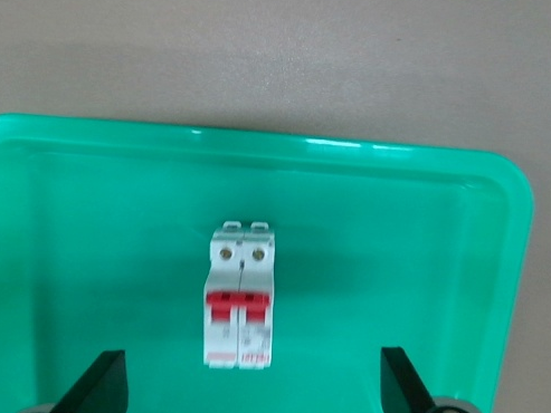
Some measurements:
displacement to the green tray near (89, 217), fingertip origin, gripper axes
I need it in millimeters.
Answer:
Shift 109 mm left, 36 mm up and 112 mm forward.
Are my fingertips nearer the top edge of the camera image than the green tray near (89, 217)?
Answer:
No.
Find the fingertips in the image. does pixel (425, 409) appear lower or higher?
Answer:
In the image, pixel (425, 409) appears lower than the fingertips.
